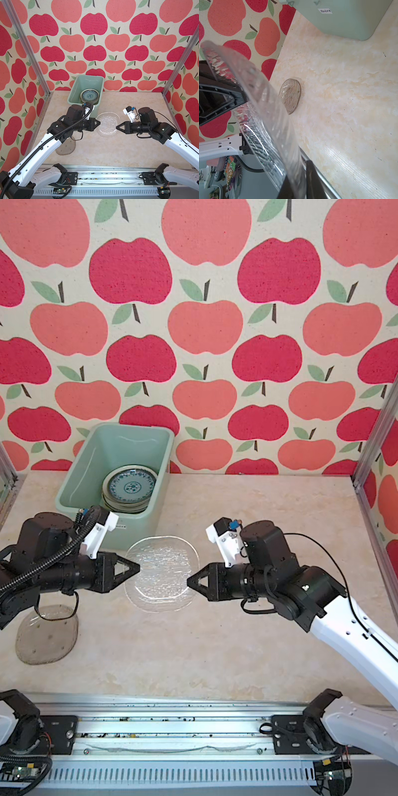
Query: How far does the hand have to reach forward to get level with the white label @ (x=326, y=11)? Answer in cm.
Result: 27.3
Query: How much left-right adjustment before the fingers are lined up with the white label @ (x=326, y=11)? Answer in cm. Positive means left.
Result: -6.3
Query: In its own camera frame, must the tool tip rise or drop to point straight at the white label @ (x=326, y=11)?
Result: up
